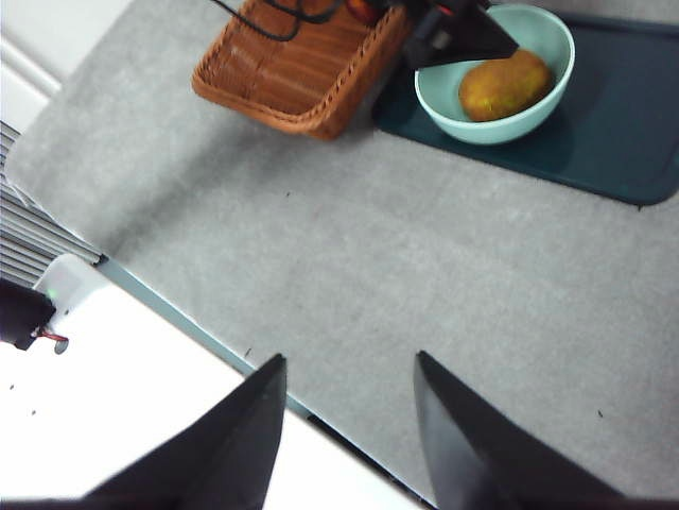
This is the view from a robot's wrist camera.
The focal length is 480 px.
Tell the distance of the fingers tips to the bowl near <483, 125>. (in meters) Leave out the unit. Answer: 0.288
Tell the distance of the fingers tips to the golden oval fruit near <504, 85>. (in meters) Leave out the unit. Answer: 0.326
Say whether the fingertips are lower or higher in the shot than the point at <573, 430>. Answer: higher
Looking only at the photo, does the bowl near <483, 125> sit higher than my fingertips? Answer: yes
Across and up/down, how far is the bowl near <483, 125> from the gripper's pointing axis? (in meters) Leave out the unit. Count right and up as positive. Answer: [0.102, 0.031]
